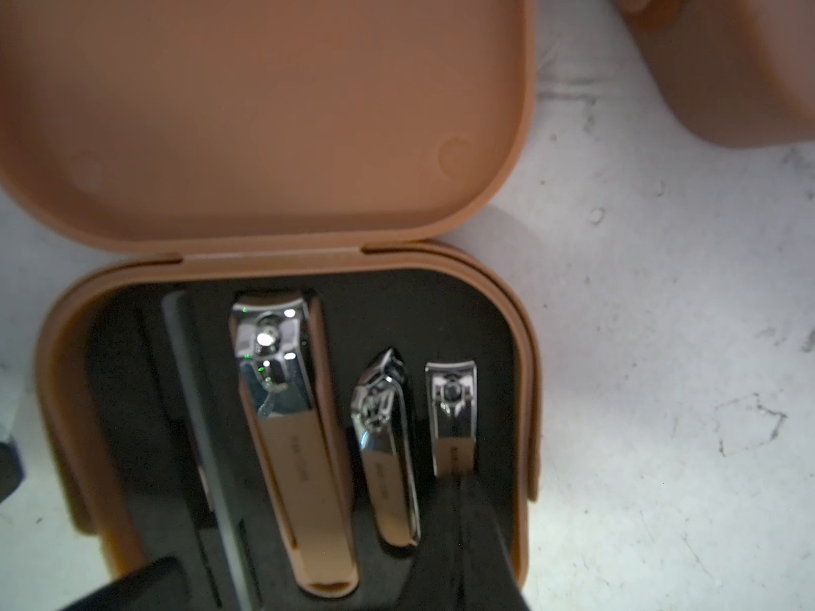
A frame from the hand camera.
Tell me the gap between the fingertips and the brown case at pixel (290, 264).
7.1 centimetres

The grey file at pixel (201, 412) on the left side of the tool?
yes

